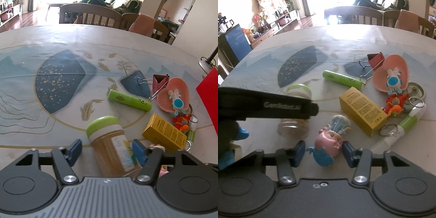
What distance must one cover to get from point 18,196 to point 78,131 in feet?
0.451

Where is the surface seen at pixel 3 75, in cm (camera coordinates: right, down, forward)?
(-22.5, -7.3, 19.2)

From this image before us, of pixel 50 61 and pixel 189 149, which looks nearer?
pixel 189 149

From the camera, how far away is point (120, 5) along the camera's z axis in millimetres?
1479

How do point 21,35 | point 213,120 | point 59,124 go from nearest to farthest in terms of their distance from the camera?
1. point 59,124
2. point 213,120
3. point 21,35

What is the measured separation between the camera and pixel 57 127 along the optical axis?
6.63 inches

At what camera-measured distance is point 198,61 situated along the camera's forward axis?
0.586m

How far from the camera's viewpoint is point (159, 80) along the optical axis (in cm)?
22.6

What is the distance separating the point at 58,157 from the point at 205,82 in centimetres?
42.5

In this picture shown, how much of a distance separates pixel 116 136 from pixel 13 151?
5.61 inches

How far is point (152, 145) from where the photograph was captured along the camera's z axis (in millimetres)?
187

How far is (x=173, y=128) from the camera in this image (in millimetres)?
181

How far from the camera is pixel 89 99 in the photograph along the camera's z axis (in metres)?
0.210

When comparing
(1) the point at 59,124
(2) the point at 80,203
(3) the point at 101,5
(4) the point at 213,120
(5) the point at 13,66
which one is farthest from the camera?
(3) the point at 101,5

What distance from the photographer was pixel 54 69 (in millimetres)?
231

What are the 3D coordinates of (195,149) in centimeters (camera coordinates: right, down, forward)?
(18.0, 8.3, 20.5)

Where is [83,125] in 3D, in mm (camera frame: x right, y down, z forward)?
(-37, 24, 181)

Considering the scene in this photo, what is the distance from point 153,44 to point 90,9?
574 mm

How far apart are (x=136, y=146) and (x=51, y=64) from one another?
23.4 cm

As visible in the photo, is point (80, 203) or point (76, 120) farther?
point (76, 120)

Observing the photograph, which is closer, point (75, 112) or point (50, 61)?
point (75, 112)

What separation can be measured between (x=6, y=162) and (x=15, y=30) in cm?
48.1

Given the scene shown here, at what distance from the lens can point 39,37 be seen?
11.80 inches
